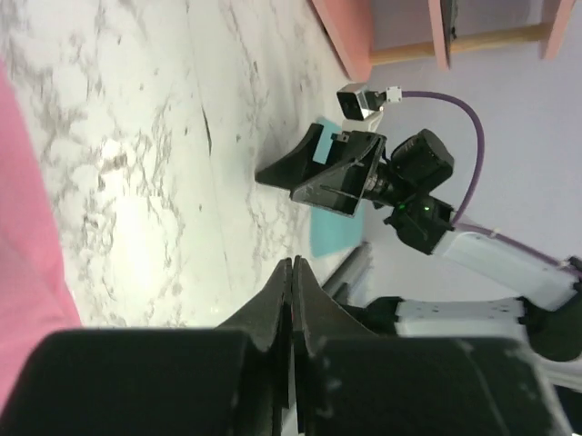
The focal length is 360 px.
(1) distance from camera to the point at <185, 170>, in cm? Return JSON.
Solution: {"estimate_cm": 35.3}
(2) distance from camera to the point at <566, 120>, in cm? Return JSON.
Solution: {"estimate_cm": 69.1}
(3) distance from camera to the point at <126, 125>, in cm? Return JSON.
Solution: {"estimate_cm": 29.2}
